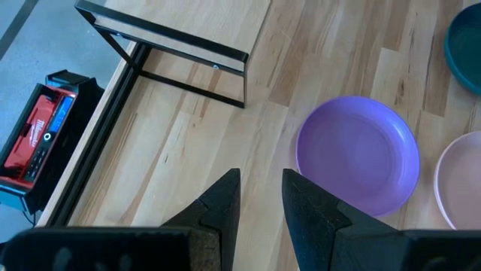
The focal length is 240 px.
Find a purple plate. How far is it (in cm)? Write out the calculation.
Location: (358, 153)
Opposite edges: (307, 118), (415, 185)
Span in pixels = √((415 − 307)² + (185 − 118)²) = 127 px
Physical span ≈ 19.5 cm
Depth = focal length × physical span / span in pixels = 240 × 19.5 / 127 = 36.9 cm
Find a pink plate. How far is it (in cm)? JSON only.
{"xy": [458, 168], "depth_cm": 40.3}
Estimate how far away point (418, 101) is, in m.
0.433
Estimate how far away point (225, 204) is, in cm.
7.1
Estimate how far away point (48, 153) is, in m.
0.860
